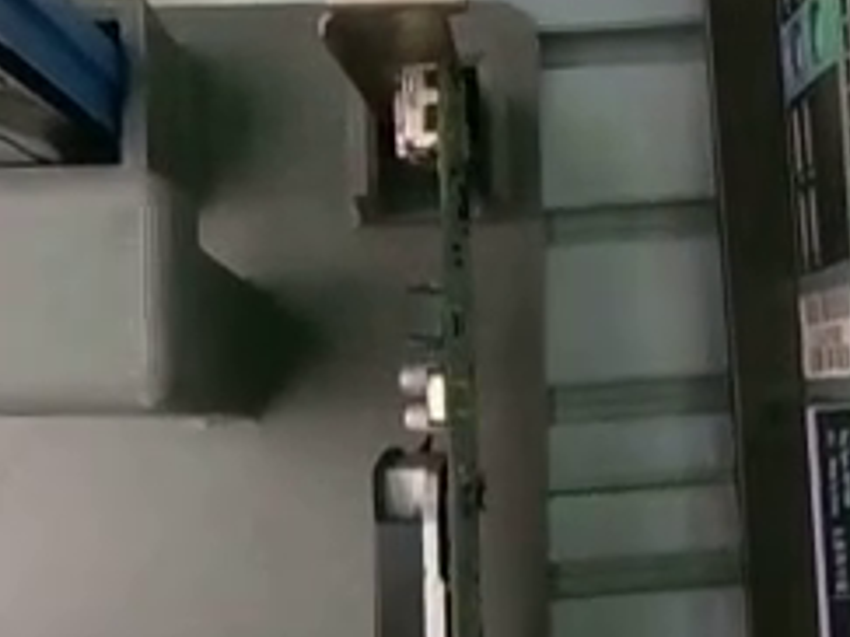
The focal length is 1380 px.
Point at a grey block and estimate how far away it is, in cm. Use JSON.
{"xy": [89, 306], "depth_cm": 16.4}
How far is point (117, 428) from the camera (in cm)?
30.4
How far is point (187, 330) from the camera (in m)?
0.174
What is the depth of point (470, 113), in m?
0.259
